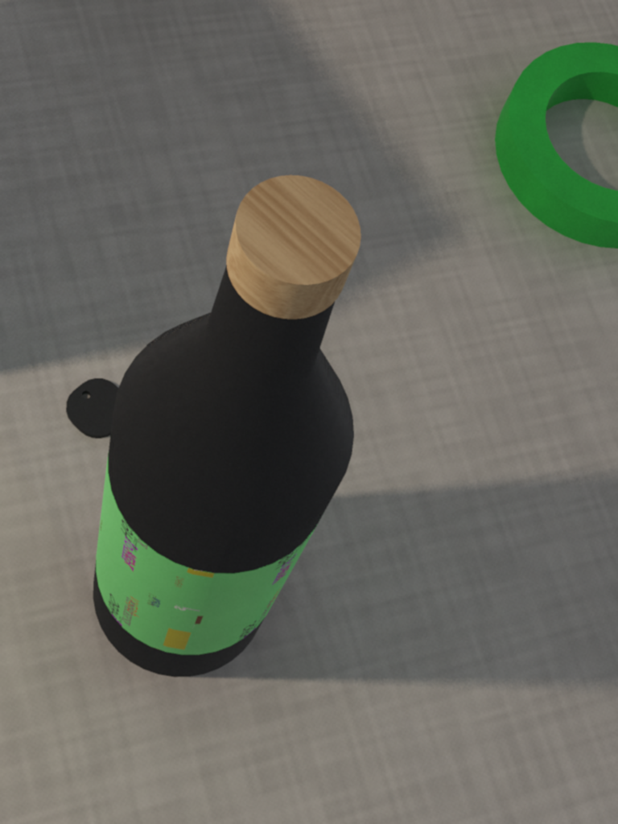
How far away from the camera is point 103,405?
23.94 inches

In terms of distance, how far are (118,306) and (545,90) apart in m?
0.26

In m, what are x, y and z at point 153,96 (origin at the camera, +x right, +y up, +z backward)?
(-0.080, 0.163, -0.687)

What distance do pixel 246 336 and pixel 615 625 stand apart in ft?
1.12

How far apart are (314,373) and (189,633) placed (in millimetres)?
167

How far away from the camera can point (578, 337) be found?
2.210 ft

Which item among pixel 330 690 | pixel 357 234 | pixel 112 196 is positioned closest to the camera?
pixel 357 234

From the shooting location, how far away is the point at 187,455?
383mm

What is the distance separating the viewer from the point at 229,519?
39.5 centimetres

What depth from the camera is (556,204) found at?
68.2cm

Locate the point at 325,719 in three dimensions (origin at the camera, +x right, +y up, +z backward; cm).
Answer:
(0.7, -13.2, -57.1)

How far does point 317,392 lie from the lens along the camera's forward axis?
377 mm

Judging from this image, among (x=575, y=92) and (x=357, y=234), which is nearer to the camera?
(x=357, y=234)

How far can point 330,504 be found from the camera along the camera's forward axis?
612 mm

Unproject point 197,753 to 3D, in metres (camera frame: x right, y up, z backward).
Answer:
(-0.047, -0.143, -0.556)

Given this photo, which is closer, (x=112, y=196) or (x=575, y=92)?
(x=112, y=196)

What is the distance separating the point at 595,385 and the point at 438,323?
0.279 feet

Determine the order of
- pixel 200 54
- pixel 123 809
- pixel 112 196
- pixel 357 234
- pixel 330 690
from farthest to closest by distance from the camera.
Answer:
pixel 200 54 → pixel 112 196 → pixel 330 690 → pixel 123 809 → pixel 357 234

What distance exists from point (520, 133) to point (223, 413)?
37.7 cm

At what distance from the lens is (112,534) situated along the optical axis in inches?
18.22

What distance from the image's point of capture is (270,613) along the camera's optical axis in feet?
1.92

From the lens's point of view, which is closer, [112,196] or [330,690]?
[330,690]

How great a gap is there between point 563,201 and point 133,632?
317 millimetres
